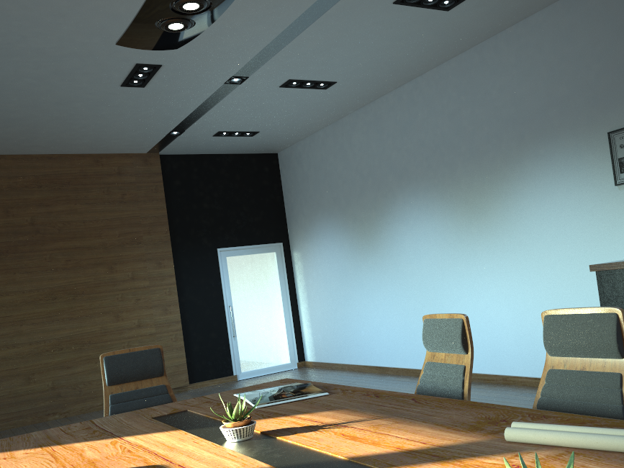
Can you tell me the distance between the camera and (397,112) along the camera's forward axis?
830 centimetres

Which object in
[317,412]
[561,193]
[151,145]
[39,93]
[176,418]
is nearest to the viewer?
[317,412]

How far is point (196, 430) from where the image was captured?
2.78 meters

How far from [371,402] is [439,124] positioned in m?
5.35

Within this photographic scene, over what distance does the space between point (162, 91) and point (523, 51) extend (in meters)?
3.83

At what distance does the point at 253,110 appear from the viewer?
8.38 metres

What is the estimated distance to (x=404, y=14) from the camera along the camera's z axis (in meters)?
6.00

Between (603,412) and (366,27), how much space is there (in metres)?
4.59

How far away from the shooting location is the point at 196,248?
1014 cm

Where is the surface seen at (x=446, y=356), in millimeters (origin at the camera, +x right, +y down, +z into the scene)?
(716, 653, 3365)

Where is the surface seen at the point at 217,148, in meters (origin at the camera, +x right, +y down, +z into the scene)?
(-1.49, -1.35, 10.19)

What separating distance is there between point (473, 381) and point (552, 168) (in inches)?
103

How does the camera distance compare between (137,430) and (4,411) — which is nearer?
(137,430)

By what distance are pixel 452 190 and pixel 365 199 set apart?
1738 mm

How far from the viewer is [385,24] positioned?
6.16 meters

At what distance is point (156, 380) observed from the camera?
402cm

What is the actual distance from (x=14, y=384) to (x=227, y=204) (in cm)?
419

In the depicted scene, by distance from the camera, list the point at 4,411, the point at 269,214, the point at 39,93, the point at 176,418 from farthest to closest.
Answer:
the point at 269,214 > the point at 4,411 > the point at 39,93 > the point at 176,418

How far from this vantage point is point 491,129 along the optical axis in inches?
275

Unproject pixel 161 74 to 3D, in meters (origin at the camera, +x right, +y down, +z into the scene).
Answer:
(-1.54, -1.63, 6.64)

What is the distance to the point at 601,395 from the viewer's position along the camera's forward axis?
99.3 inches

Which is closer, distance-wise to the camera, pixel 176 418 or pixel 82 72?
pixel 176 418

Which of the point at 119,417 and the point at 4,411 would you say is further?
the point at 4,411
